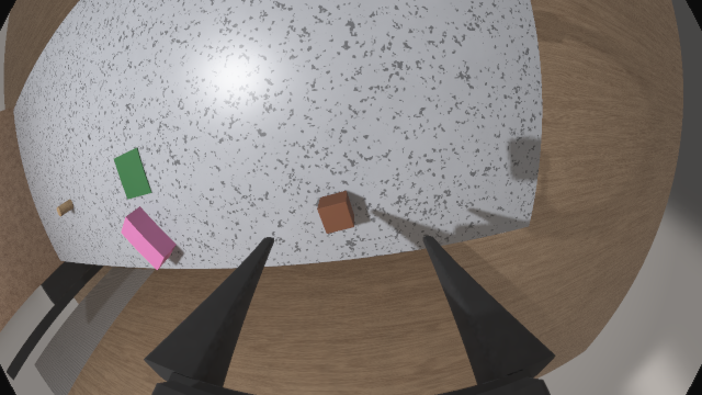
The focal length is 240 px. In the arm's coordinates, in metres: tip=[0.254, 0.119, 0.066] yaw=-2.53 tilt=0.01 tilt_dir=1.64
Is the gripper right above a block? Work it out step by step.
Block: pixel (336, 212)
Where the gripper would land: (348, 178)
Gap right in the picture ≈ -0.013 m
Gap up in the picture ≈ -0.025 m
Picture right, in the arm's axes = (cos(yaw), sin(yaw)) = (cos(-2.53), sin(-2.53)) = (-0.819, -0.574)
Picture up, in the arm's axes = (-sin(yaw), cos(yaw)) = (0.574, -0.819)
Move = gap right × picture right + gap up × picture up = -0.013 × (-0.819, -0.574) + (-0.025) × (0.574, -0.819) = (-0.004, 0.028) m
New position = tip + move = (0.254, 0.119) + (-0.004, 0.028) = (0.250, 0.147) m
Distance to move = √((-0.004)² + 0.028²) = 0.028 m
Lined up (within 0.02 m)? 0.028 ≥ 0.02, so no
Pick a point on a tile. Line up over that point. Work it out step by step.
Tile: pixel (132, 173)
Where the gripper would land: (348, 178)
Gap right in the picture ≈ -0.321 m
Gap up in the picture ≈ 0.018 m
Picture right, in the arm's axes = (cos(yaw), sin(yaw)) = (cos(-2.53), sin(-2.53)) = (-0.819, -0.574)
Picture up, in the arm's axes = (-sin(yaw), cos(yaw)) = (0.574, -0.819)
Move = gap right × picture right + gap up × picture up = -0.321 × (-0.819, -0.574) + 0.018 × (0.574, -0.819) = (0.273, 0.170) m
New position = tip + move = (0.254, 0.119) + (0.273, 0.170) = (0.527, 0.289) m
Distance to move = √(0.273² + 0.170²) = 0.322 m
Already lined up (within 0.02 m)? 0.322 ≥ 0.02, so no
